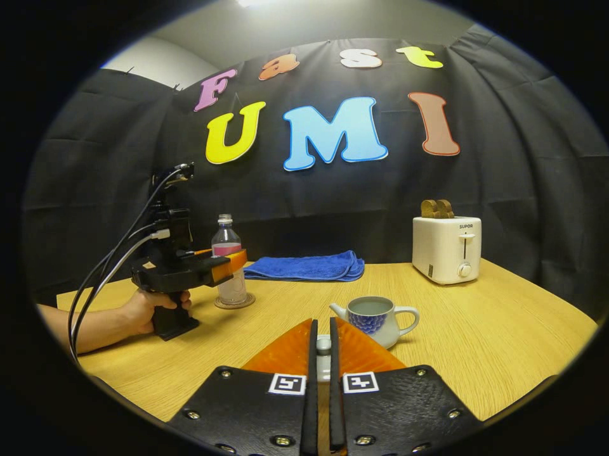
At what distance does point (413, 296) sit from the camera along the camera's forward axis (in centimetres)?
33.9

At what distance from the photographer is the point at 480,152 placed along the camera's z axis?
460mm

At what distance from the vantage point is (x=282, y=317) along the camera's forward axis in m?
0.32

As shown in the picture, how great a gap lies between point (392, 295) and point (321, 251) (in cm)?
32.4

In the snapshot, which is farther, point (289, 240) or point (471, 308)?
point (289, 240)

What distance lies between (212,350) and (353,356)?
0.752 ft

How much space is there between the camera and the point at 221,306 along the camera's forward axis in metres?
0.35

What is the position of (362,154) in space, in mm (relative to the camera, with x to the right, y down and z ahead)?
(179, -268, 587)

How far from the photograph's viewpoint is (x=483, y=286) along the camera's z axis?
29.3 cm

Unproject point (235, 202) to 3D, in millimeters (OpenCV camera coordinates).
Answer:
(-253, -104, 710)

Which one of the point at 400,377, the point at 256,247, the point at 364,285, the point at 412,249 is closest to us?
the point at 400,377

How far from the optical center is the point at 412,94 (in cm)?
51.3

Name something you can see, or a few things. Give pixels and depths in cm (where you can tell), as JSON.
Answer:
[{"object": "white toaster", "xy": [445, 249], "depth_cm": 34.4}, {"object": "wooden bench", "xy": [504, 335]}, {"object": "folded blue towel", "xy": [306, 268], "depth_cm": 53.9}]

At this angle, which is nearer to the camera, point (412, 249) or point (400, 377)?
point (400, 377)

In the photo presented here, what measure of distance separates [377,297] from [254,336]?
0.19 m

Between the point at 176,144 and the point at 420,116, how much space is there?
3.386ft

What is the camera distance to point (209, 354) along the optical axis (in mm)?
200

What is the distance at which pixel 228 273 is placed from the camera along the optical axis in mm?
293
